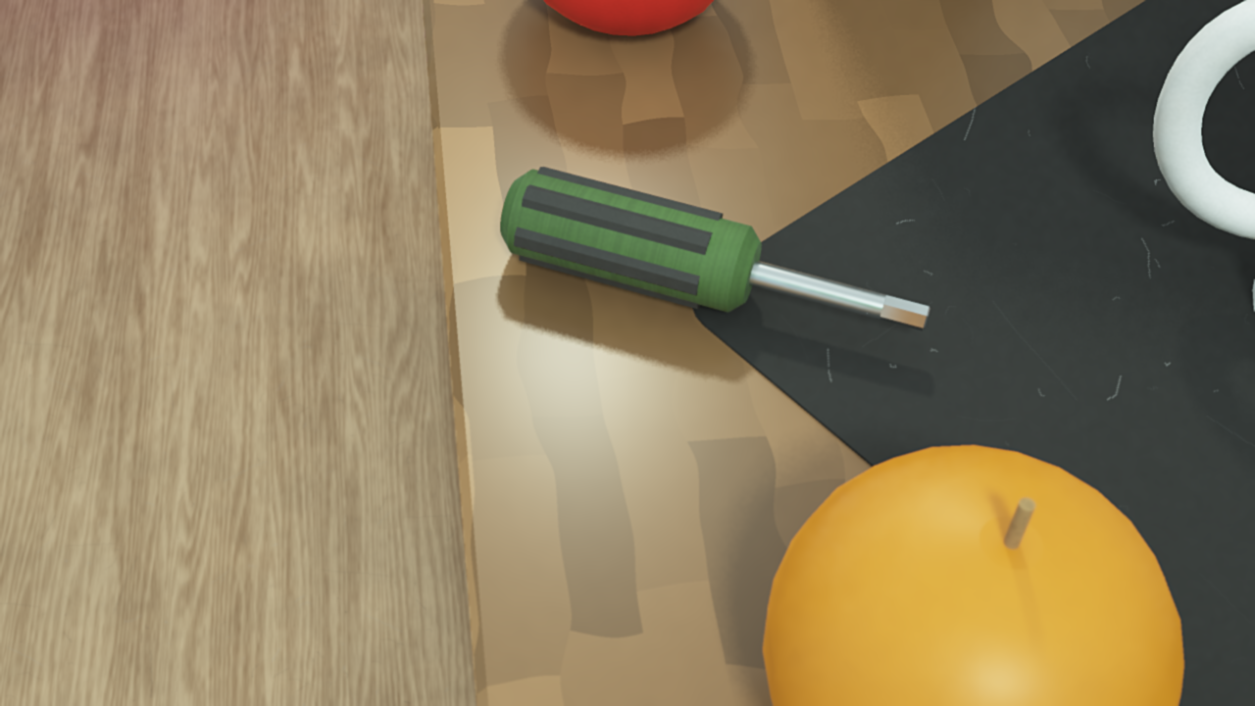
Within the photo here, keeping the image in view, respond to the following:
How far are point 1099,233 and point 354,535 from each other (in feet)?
2.60

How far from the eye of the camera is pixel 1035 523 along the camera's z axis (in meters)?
0.24

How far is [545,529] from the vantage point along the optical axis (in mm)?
310

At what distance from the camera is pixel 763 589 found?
30.3 centimetres

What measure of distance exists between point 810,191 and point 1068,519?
6.15 inches

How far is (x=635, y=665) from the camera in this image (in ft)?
0.95

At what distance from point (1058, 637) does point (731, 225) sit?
0.14 m

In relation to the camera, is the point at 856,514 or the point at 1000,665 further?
the point at 856,514

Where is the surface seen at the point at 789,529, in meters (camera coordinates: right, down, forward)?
(0.033, 0.036, 0.313)

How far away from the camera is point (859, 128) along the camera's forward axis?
397 mm

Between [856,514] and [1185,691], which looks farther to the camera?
[1185,691]

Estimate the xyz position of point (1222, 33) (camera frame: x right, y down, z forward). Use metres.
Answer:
(0.122, -0.066, 0.314)

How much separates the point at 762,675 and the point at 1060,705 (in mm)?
75

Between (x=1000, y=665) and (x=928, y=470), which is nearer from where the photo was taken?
(x=1000, y=665)

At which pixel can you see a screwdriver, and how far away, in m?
(663,248), 0.338 m

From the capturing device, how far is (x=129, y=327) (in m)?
1.21

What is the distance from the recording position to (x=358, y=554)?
1077mm

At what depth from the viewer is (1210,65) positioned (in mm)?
318
